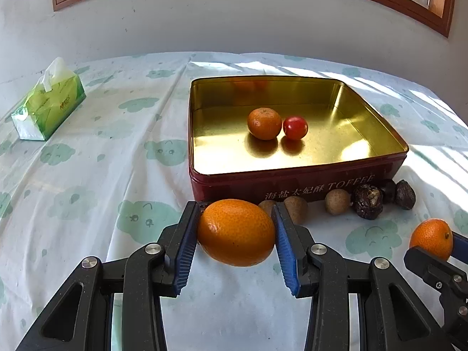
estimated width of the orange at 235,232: 4.0cm.
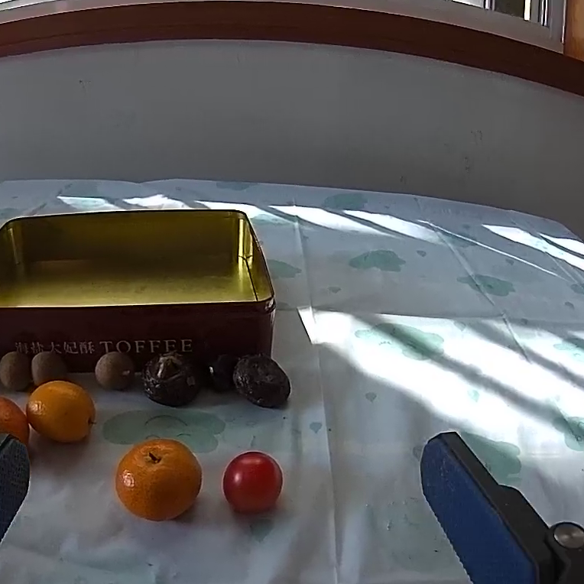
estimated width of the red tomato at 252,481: 2.9cm.
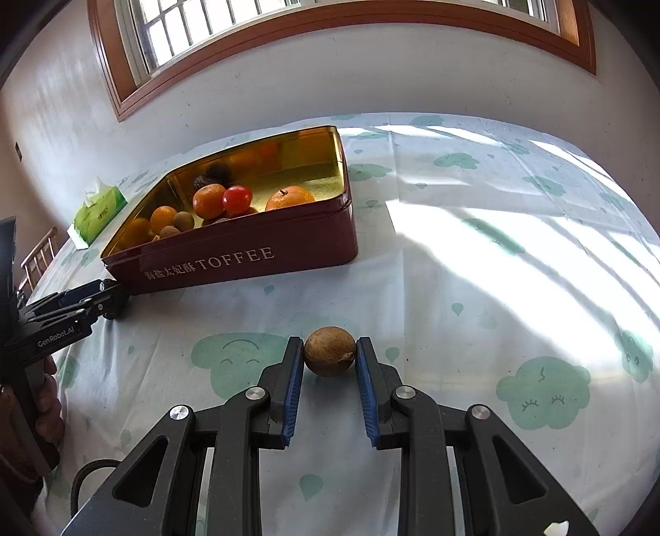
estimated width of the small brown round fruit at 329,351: 2.3cm.
